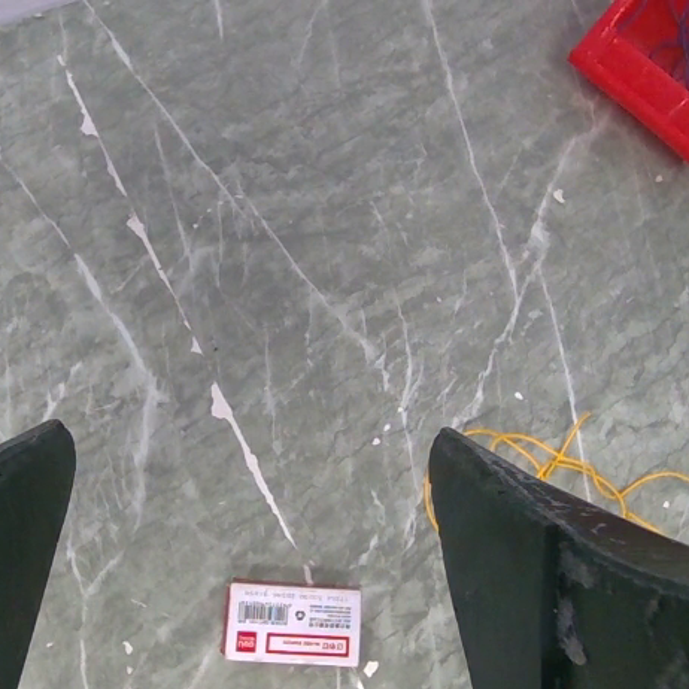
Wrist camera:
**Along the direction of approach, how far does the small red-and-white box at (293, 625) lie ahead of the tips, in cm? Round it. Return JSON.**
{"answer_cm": 2}

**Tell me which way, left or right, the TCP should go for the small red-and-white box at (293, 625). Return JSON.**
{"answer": "right"}

